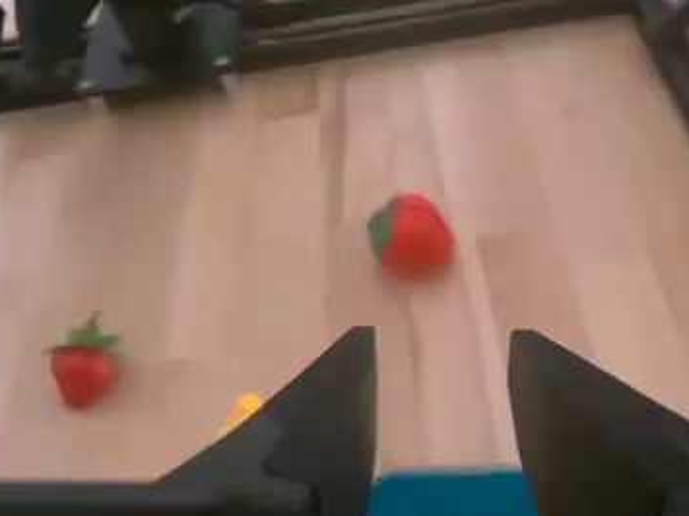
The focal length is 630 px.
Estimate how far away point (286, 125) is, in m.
0.460
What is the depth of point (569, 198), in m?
0.384
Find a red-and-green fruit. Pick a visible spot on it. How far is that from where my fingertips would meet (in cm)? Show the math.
Where the fingertips would meet: at (443, 377), depth ≈ 10.9 cm
Red-and-green fruit: at (412, 231), depth ≈ 34.5 cm
Ahead = object depth - fingertip depth = 34.5 - 10.9 = 23.6 cm
Right of the fingertips ≈ 0.6 cm
Down from the fingertips ≈ -3.9 cm
Distance = sqrt(ahead^2 + right^2 + down^2) = sqrt(23.6^2 + 0.6^2 + (-3.9)^2) = 23.9 cm
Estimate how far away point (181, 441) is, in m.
0.333
